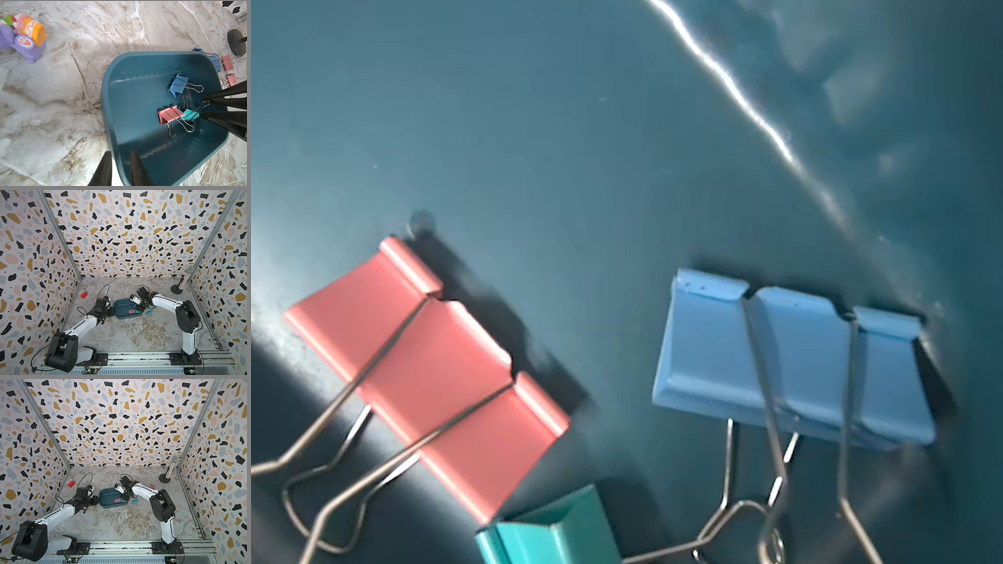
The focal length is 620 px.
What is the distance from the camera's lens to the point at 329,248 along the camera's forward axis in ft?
0.432

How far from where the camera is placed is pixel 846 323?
12.3cm

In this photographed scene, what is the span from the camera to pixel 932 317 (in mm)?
127

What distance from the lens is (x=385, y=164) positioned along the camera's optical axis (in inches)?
5.18

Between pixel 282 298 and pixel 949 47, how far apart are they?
0.425ft

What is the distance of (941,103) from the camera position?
0.306ft

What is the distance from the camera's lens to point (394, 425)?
113 mm

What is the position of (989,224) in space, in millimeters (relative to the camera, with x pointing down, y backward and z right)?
(-8, -100, 58)

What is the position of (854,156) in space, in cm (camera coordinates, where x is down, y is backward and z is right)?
(-2.2, -12.1, 4.4)

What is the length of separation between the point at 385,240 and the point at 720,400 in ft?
0.237

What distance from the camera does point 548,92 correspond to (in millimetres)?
132

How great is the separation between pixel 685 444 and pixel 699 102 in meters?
0.067

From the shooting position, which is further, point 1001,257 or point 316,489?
point 316,489

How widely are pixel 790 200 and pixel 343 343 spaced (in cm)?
9.2

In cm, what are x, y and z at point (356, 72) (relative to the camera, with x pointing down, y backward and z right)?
(-4.0, -13.1, -5.6)

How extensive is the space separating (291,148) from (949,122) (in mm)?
124

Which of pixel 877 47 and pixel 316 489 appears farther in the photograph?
pixel 316 489

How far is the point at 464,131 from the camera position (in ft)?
0.432

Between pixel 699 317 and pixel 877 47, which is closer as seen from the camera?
pixel 877 47

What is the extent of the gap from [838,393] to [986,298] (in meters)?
0.031

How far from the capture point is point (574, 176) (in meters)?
0.132
